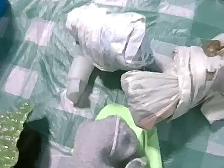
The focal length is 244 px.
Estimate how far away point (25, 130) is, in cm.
21.9
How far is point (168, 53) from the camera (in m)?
0.218
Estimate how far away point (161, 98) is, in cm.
16.6
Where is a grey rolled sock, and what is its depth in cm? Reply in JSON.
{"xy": [105, 155], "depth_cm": 15.8}
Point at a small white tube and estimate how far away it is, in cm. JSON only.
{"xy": [78, 82], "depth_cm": 20.9}
